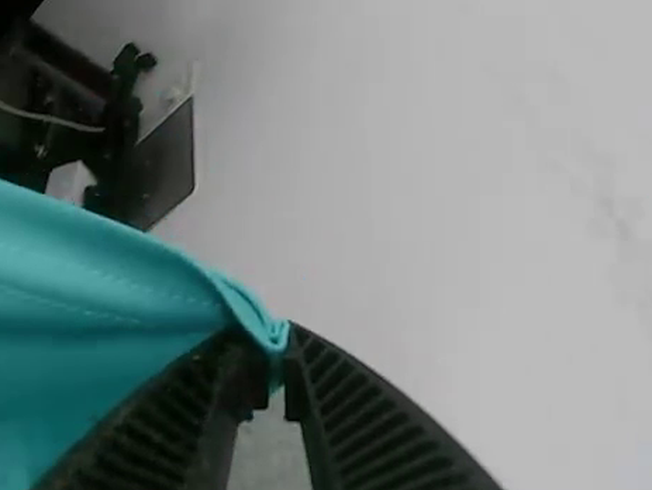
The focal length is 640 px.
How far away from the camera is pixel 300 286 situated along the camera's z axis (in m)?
0.651

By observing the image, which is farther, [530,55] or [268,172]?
[268,172]

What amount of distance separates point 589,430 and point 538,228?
150 millimetres

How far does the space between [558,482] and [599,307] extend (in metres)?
0.118

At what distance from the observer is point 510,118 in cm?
54.2

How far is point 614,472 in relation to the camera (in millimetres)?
396

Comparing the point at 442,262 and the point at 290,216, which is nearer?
the point at 442,262

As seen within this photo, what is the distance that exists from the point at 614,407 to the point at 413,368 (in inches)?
6.25

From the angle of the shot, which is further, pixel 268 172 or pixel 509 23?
pixel 268 172

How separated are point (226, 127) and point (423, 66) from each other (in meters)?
0.320

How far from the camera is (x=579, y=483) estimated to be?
40.7cm

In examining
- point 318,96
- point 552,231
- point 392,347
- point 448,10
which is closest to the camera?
point 552,231

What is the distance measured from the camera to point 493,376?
1.543 ft

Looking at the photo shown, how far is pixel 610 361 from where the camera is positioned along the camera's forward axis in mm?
420

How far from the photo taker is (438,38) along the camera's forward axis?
638mm

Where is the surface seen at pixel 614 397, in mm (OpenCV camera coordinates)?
(183, 97, 410)

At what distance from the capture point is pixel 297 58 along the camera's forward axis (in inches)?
31.48

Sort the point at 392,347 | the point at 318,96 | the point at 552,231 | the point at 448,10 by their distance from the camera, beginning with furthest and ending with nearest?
the point at 318,96
the point at 448,10
the point at 392,347
the point at 552,231

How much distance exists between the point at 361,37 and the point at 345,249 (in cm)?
26.0

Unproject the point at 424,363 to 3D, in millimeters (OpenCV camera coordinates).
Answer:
(79, 96, 515)

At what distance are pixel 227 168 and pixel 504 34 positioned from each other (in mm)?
387

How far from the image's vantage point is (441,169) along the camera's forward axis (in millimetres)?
574

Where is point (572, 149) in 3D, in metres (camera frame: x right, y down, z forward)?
(0.187, -0.072, 0.492)
